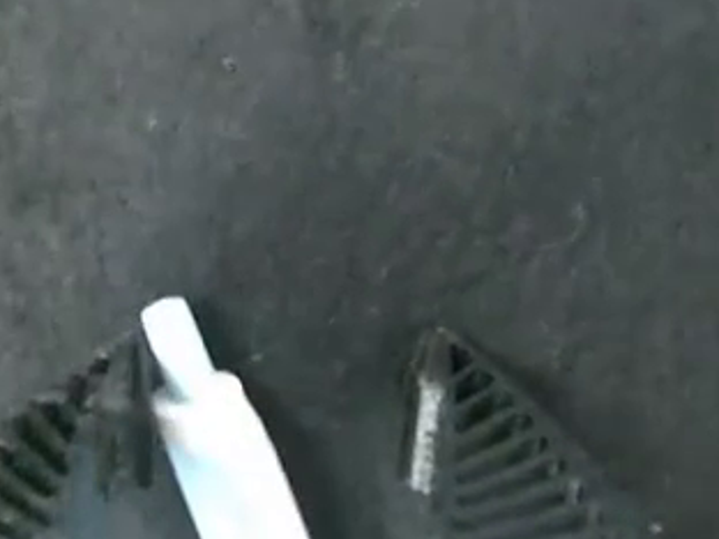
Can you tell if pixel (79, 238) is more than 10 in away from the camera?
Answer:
no
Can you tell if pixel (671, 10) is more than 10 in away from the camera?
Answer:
no
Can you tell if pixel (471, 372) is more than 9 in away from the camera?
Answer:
no
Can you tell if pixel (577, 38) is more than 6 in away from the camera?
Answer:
no
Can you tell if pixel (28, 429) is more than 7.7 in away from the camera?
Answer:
no
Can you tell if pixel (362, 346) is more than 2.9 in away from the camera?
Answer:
yes
